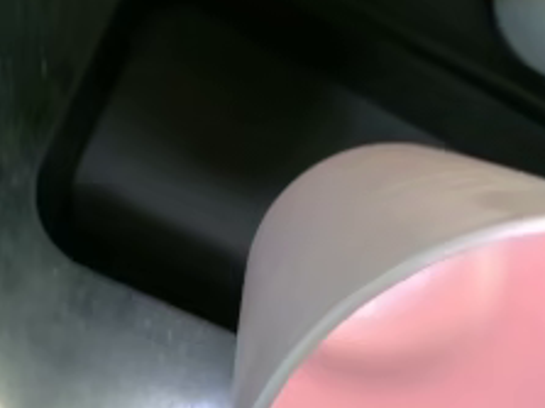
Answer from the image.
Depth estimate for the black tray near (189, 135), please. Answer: Approximately 9.5 in.
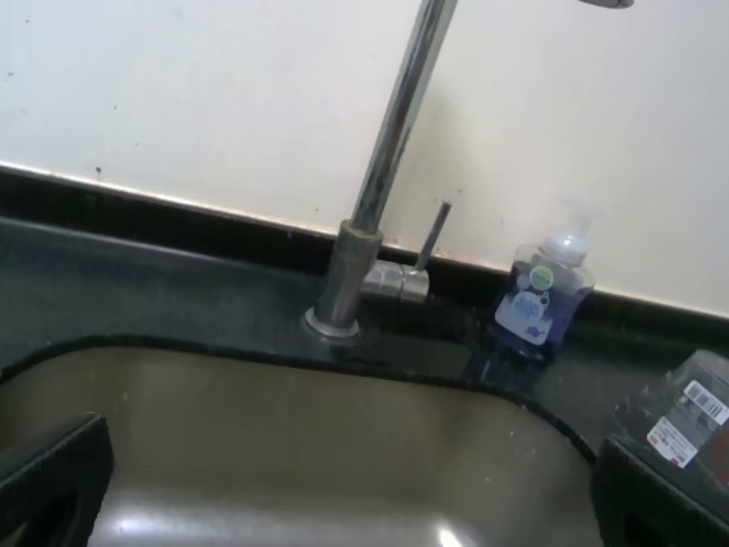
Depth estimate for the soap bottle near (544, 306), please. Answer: Approximately 19.0 in.
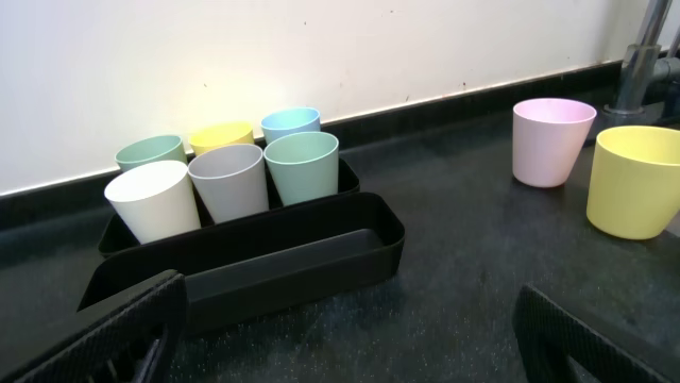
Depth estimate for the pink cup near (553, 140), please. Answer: Approximately 13.8 in.
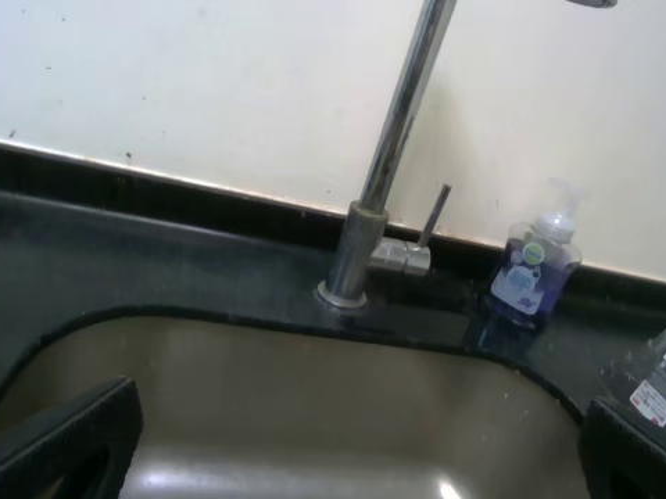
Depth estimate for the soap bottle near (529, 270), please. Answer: Approximately 18.3 in.
